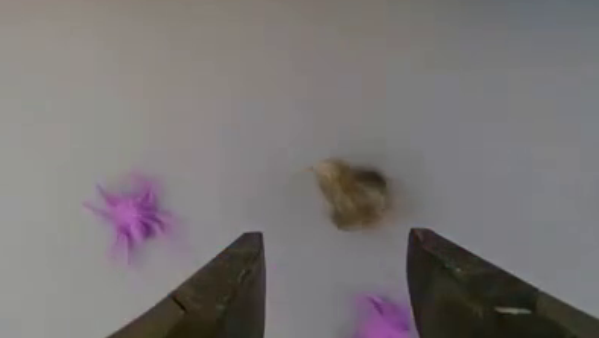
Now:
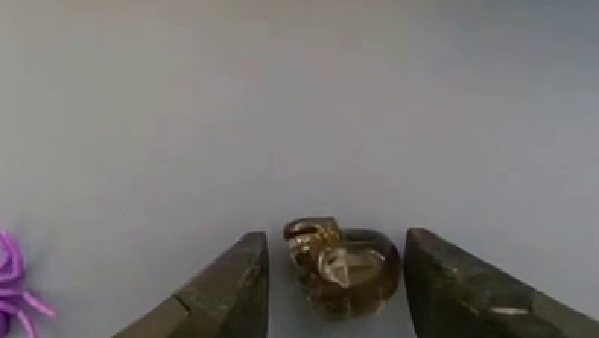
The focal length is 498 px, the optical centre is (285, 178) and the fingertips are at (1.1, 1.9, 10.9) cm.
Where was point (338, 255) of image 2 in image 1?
[345, 186]
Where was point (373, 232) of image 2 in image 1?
[375, 170]
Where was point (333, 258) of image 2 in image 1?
[342, 188]
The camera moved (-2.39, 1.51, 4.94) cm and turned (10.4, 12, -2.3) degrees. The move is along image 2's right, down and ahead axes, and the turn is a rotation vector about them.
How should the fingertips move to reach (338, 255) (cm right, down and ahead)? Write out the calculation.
Match in image 1: (345, 186)
Lens distortion: small
With the camera's turn undone = (345, 186) rotated by (-10.4, -12, 2.3) degrees = (238, 278)
Disparity in x = 238 - 338 = -100 px
Pixels from centre = 238 - 285 = -47 px
Depth = (focal length × move right - pixels from centre × move ahead) / disparity = (498 × (-2.39) - (-47) × 4.94) / (-100) = (-1190.22 - (-232.18)) / (-100) = -958.04 / (-100) = 9.6 cm
Right of the camera = (x - centre x) × depth / focal length = (338 - 285) × 9.6 / 498 = 1.0 cm
Down from the camera = (y - centre y) × depth / focal length = (255 - 178) × 9.6 / 498 = 1.5 cm
Offset = (right, down, depth) - fingertips = (1.0, 1.5, 9.6) - (1.1, 1.9, 10.9) = (-0.1, -0.4, -1.3) cm
Between the fingers? yes
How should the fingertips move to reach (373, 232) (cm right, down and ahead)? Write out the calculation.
Match in image 1: (375, 170)
Lens distortion: small
With the camera's turn undone = (375, 170) rotated by (-10.4, -12, 2.3) degrees = (268, 262)
Disparity in x = 268 - 373 = -105 px
Pixels from centre = 268 - 285 = -17 px
Depth = (focal length × move right - pixels from centre × move ahead) / disparity = (498 × (-2.39) - (-17) × 4.94) / (-105) = (-1190.22 - (-83.98)) / (-105) = -1106.24 / (-105) = 10.5 cm
Right of the camera = (x - centre x) × depth / focal length = (373 - 285) × 10.5 / 498 = 1.9 cm
Down from the camera = (y - centre y) × depth / focal length = (232 - 178) × 10.5 / 498 = 1.1 cm
Offset = (right, down, depth) - fingertips = (1.9, 1.1, 10.5) - (1.1, 1.9, 10.9) = (0.8, -0.8, -0.4) cm
Between the fingers? yes
